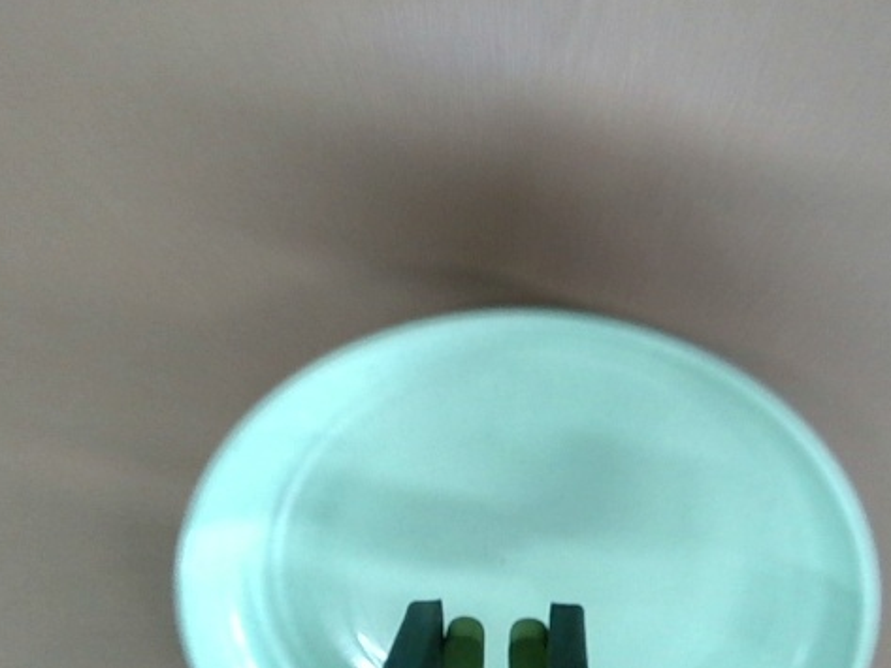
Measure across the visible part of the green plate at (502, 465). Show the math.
Physical size ≈ 18.1 cm
Edge pixels: (192, 504), (871, 542)
Size in the image = sqrt((871 - 192)^2 + (542 - 504)^2) = 680 px
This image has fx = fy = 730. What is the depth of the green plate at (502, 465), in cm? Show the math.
Depth = focal length * physical size / size in the image = 730 * 18.1 / 680 = 19.4 cm
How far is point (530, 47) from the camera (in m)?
0.17
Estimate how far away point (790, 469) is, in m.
0.20
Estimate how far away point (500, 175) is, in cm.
18.6
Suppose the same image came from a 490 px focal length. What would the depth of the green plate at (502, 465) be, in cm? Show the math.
Depth = focal length * physical size / size in the image = 490 * 18.1 / 680 = 13.0 cm
